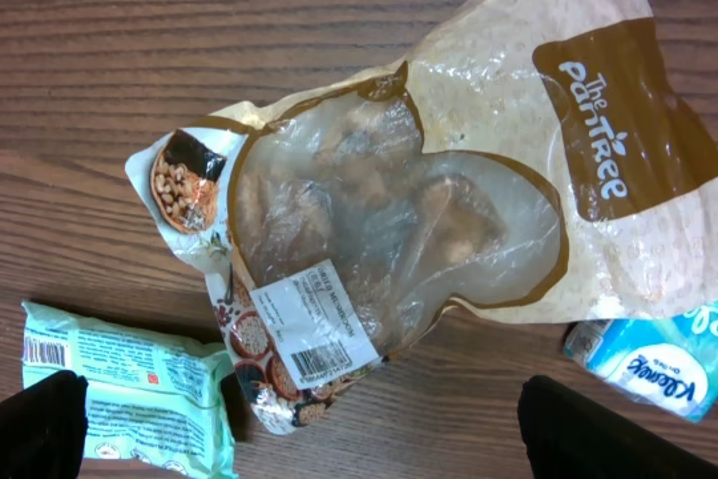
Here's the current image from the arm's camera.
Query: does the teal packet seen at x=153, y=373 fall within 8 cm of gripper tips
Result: no
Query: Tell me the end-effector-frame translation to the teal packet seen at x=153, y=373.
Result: 7.7 cm to the left / 7.3 cm down / 8.7 cm forward
